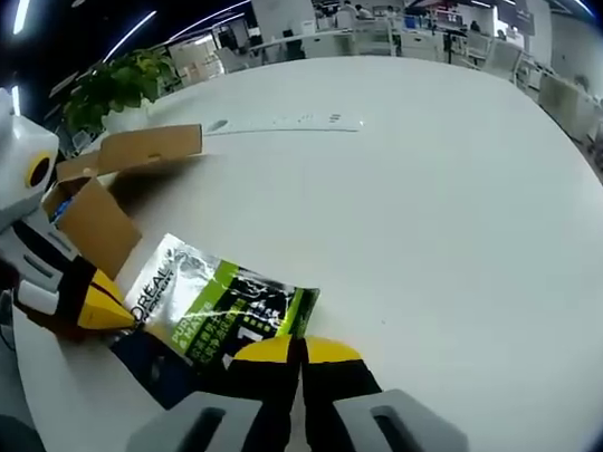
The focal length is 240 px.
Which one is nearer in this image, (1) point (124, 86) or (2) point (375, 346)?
(2) point (375, 346)

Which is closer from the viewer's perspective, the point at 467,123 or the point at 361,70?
the point at 467,123

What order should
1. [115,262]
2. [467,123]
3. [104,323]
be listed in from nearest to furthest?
1. [104,323]
2. [115,262]
3. [467,123]

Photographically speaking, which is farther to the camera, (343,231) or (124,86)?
(124,86)

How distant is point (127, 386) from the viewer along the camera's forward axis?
11.0cm

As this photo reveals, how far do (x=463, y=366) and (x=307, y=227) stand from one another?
14.6cm

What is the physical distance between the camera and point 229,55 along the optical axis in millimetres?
2767

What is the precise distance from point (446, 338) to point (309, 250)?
0.109 metres

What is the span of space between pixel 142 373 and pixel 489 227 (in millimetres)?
283

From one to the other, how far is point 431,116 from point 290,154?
0.210 meters

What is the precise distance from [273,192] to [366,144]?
0.117 meters

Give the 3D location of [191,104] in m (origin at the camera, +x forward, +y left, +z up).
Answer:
(0.608, 0.340, 0.384)

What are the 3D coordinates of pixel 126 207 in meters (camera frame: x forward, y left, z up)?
(0.276, 0.256, 0.030)

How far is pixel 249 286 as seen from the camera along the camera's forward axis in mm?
149

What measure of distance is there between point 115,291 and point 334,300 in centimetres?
16.7

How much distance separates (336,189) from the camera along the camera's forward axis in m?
0.202

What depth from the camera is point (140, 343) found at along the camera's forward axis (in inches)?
5.06

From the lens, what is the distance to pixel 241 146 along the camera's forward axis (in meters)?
0.296

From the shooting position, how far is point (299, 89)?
43.0 centimetres

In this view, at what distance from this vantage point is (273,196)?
8.36 inches

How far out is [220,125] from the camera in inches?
15.00

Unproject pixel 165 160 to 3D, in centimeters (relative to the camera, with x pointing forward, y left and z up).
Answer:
(23.6, 15.8, 7.9)

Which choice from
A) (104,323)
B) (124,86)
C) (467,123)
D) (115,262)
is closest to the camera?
(104,323)
